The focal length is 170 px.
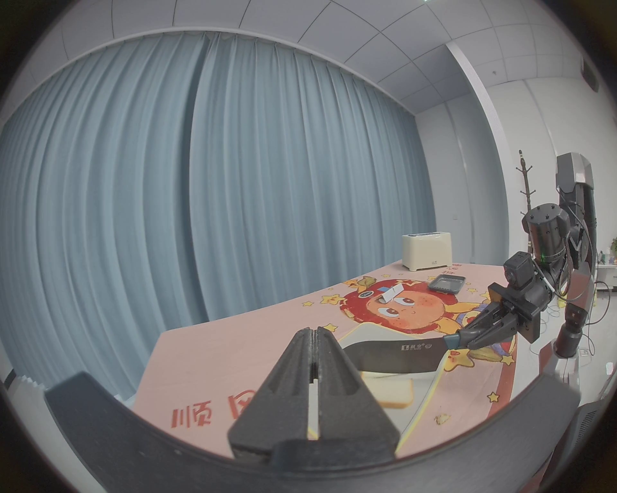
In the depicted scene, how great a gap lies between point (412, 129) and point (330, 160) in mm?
2132

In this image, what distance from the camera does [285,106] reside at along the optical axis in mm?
1045

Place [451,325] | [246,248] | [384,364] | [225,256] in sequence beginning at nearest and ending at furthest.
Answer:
[384,364] → [451,325] → [225,256] → [246,248]

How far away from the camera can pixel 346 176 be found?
133.8 cm

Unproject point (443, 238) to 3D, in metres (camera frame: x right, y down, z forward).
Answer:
(0.614, -0.031, 0.629)

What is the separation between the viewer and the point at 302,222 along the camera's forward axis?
1.166m

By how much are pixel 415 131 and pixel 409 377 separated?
3.358 metres

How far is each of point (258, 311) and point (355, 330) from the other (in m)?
0.301

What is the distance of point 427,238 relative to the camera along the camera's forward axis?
2.113ft

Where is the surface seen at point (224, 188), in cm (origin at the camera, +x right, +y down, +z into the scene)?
(-46.9, -32.1, 85.6)

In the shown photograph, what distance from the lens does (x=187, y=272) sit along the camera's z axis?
30.01 inches

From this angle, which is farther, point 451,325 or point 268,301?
point 268,301

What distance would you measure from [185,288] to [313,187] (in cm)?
101.9

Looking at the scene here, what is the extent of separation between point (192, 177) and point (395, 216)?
1839 millimetres

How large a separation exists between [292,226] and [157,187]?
2.723 ft

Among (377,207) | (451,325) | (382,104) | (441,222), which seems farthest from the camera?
(441,222)

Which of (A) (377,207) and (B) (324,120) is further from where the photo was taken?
(A) (377,207)

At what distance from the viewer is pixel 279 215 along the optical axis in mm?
1084

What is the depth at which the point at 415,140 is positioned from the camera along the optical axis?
2.127 meters

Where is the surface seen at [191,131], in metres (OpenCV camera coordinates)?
(-0.652, -0.642, 0.705)

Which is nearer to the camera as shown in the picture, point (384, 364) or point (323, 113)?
point (384, 364)

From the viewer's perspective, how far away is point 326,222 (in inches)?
49.87

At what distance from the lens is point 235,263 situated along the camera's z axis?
90.2cm
